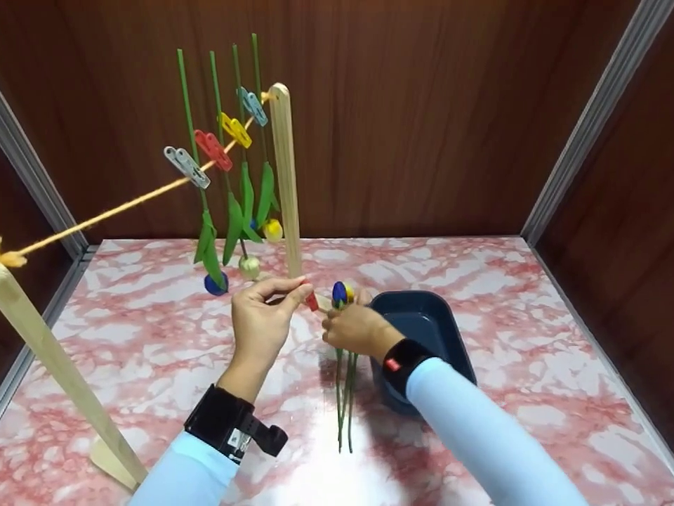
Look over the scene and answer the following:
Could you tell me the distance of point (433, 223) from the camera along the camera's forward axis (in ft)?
3.328

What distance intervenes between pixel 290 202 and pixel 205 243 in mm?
192

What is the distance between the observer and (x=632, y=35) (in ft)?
2.292

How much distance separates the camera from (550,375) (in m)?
0.715

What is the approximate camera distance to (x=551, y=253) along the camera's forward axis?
996 mm

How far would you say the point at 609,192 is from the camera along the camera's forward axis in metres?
0.802

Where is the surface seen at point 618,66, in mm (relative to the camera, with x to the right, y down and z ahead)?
(559, -370, 737)

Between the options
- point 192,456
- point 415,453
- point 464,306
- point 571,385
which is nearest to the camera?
point 192,456

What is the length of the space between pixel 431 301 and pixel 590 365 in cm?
33.8

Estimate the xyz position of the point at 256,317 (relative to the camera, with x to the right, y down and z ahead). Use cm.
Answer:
(-9.8, 7.8, 44.7)

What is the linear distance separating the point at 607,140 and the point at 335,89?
1.958 feet

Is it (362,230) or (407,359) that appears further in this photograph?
(362,230)

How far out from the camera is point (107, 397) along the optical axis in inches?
25.33

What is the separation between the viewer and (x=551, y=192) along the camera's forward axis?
37.18 inches

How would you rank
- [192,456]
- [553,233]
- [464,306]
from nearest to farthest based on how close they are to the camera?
1. [192,456]
2. [464,306]
3. [553,233]

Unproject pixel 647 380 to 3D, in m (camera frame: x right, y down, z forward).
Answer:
(0.617, 0.253, 0.732)

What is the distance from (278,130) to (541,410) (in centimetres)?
65.7

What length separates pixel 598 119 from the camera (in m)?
0.800

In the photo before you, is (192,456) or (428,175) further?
(428,175)

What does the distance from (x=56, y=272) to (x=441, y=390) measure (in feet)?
2.979

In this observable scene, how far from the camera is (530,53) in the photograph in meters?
0.727

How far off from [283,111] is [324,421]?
1.640 ft

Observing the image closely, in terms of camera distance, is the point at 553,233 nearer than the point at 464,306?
No
